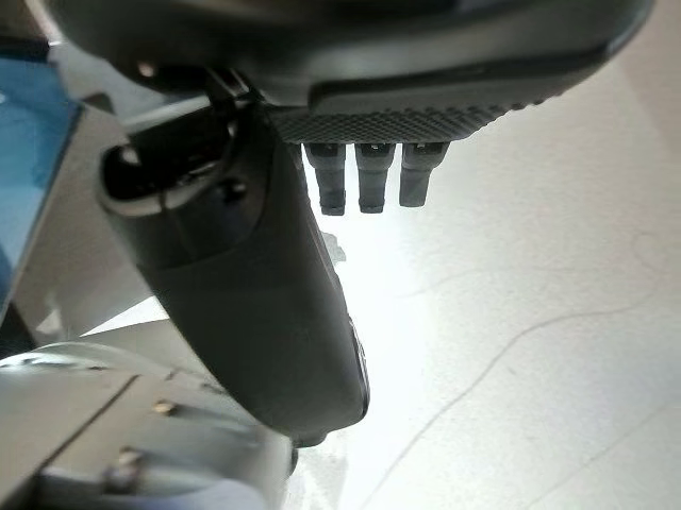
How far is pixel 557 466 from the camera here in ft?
2.049

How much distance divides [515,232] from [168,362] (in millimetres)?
675

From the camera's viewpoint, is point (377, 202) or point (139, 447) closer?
point (139, 447)

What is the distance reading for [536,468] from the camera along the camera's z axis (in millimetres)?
623

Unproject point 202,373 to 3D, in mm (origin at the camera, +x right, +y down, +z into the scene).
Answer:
(-49, 39, 114)

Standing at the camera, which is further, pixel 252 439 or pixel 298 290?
pixel 252 439

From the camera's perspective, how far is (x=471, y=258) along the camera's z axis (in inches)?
24.98

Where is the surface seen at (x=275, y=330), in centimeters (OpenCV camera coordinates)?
(-1.4, 1.4, 6.8)

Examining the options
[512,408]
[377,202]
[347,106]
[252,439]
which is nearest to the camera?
[347,106]

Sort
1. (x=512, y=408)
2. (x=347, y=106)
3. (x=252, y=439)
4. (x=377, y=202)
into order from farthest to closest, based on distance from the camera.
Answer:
1. (x=512, y=408)
2. (x=377, y=202)
3. (x=252, y=439)
4. (x=347, y=106)

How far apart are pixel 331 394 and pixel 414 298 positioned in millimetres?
557

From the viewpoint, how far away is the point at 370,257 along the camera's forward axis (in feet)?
2.061

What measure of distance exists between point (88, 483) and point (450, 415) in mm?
658

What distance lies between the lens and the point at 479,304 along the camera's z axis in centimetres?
63.0

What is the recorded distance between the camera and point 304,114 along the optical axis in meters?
0.067

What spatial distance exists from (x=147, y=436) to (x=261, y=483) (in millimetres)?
33

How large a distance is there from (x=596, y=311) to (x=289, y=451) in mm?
748

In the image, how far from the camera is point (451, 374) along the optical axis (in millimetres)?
622

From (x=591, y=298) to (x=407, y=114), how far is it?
2.492 feet

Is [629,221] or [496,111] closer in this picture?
[496,111]

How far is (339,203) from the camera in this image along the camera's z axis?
0.569 feet

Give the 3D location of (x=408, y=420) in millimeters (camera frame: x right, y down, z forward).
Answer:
(129, 299, 616)

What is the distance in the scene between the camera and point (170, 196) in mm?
50
